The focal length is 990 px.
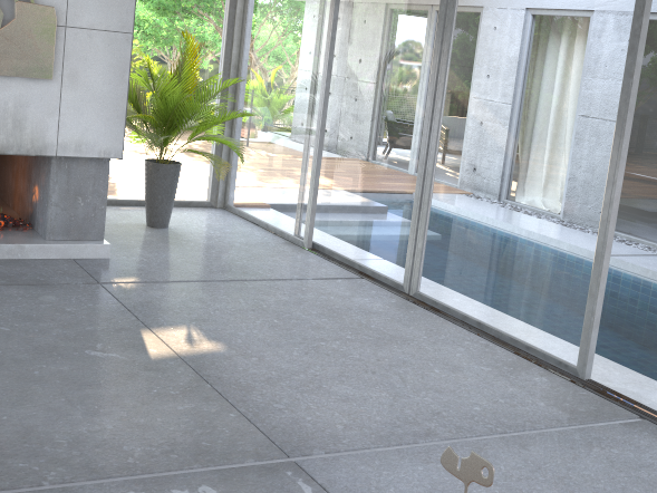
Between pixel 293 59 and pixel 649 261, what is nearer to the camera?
pixel 293 59

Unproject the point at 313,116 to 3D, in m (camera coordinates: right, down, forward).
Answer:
(-0.13, -1.13, 8.58)

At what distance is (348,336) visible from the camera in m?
6.27

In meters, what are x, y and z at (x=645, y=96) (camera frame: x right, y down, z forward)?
(3.46, -1.65, 10.93)

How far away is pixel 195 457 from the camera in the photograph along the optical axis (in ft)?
13.9

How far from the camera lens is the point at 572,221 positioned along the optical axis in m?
6.03

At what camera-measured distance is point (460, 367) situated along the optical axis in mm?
5931

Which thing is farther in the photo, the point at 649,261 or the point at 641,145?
the point at 641,145

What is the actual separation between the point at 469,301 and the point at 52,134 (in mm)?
3201

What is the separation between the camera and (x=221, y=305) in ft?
21.7

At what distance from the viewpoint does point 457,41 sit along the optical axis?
6973mm

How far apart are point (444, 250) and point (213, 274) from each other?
1.72 metres

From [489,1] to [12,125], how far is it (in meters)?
3.44

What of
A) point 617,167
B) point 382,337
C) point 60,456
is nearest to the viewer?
point 60,456

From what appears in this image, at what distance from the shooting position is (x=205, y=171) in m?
10.1

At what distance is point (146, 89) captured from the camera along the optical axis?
31.4 ft

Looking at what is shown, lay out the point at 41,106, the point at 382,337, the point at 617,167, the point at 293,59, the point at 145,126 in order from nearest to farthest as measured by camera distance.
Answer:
1. the point at 617,167
2. the point at 382,337
3. the point at 41,106
4. the point at 293,59
5. the point at 145,126

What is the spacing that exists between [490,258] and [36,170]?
356 cm

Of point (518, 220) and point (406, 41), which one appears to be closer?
point (518, 220)

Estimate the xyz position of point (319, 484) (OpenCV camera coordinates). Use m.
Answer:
(-0.04, 0.98, 4.16)

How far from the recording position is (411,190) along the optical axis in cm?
748

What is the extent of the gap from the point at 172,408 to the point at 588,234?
270 cm

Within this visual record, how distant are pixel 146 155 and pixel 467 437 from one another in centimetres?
573
